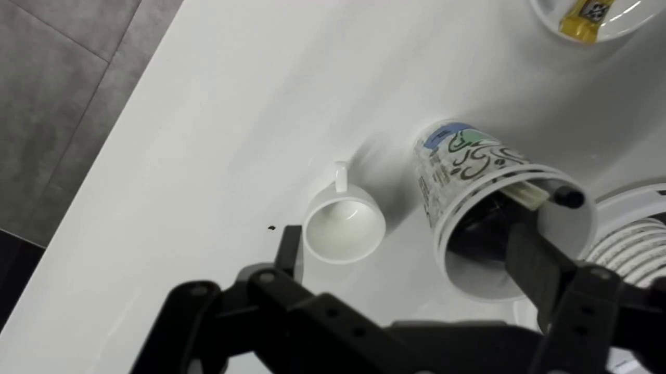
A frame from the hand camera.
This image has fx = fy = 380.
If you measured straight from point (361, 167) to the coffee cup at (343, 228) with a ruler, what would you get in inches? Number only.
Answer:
2.1
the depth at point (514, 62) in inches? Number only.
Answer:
11.1
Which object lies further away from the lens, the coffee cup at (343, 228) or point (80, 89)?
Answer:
point (80, 89)
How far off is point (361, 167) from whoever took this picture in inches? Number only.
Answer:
12.5
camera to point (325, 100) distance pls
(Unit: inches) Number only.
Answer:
11.3
